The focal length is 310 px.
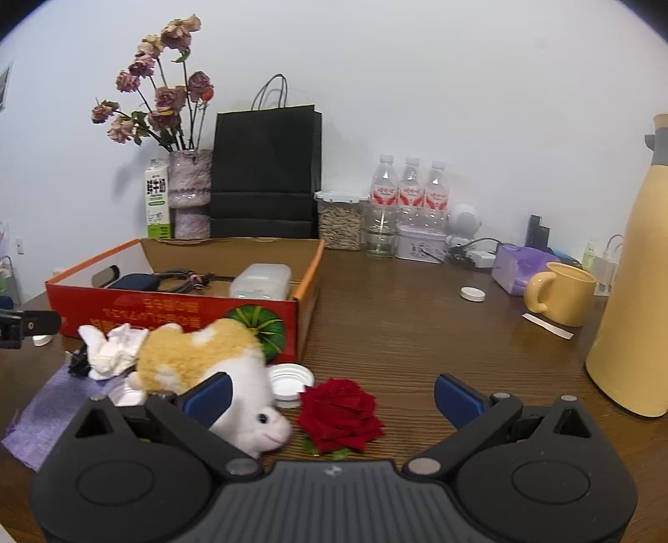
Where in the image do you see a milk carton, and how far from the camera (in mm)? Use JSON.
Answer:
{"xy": [158, 204], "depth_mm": 716}

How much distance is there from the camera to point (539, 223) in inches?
27.05

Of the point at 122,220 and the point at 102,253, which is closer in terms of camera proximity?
the point at 102,253

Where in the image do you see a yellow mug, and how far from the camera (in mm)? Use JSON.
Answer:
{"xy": [562, 295], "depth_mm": 381}

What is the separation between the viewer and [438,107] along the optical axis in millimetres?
632

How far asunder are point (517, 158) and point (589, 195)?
27.1 centimetres

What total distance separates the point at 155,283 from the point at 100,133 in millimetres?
876

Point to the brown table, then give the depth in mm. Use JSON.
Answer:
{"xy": [418, 334], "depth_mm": 353}

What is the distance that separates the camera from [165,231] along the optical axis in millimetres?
749

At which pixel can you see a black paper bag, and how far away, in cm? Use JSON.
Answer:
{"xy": [266, 171], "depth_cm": 64.7}

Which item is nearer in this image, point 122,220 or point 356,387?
point 356,387

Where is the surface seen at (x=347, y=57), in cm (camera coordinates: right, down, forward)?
(3.1, -61.3, 60.6)

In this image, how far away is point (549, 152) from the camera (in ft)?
2.03

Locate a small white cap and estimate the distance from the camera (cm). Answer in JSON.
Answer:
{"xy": [473, 293], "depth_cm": 46.2}

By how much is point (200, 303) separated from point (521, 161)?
81.0 centimetres

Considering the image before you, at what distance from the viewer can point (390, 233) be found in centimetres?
65.5

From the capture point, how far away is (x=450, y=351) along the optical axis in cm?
32.1

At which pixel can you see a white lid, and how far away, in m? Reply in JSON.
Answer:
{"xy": [290, 378], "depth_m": 0.247}

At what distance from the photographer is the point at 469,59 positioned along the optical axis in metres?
0.56

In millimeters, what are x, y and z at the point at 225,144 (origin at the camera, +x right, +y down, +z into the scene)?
(-259, -369, 635)

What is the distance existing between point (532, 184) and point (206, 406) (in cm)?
87.5

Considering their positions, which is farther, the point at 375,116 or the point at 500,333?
the point at 375,116

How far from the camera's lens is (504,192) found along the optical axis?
68.9 centimetres
